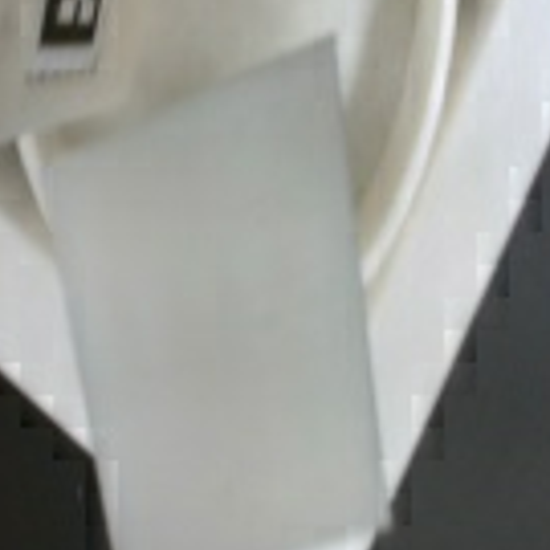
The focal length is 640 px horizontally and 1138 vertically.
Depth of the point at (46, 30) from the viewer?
10.4 cm
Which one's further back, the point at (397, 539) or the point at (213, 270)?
the point at (397, 539)
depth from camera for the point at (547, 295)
19.2 cm
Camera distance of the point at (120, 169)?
7.4 cm
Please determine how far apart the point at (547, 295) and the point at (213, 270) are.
14.3 cm
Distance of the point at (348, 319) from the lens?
7.9 cm
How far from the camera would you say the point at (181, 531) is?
8.3 cm
